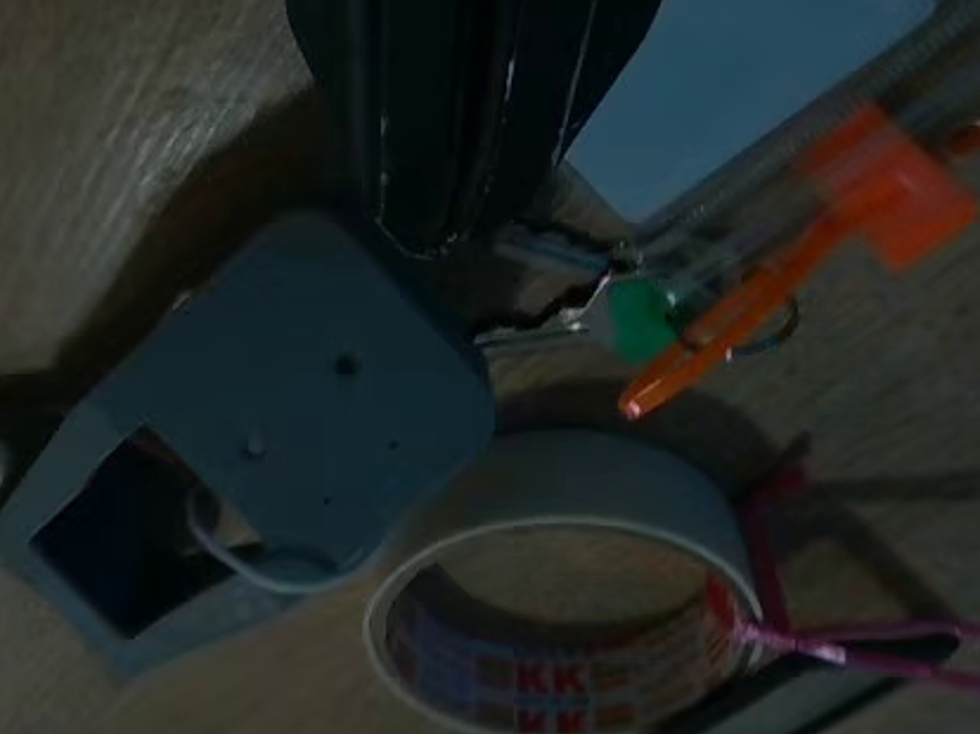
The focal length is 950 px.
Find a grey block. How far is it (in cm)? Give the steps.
Position in the image: (271, 410)
Edges: (138, 349), (348, 573)
Size in the image = √((348 - 138)² + (573 - 349)²) = 307 px
Real size ≈ 6.0 cm
Distance = focal length × real size / size in the image = 950 × 6.0 / 307 = 18.6 cm
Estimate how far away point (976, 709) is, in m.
0.264
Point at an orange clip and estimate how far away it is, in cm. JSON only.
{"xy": [836, 221], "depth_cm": 15.9}
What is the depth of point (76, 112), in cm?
17.2
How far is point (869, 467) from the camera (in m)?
0.209
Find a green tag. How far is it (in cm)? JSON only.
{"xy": [640, 320], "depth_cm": 17.9}
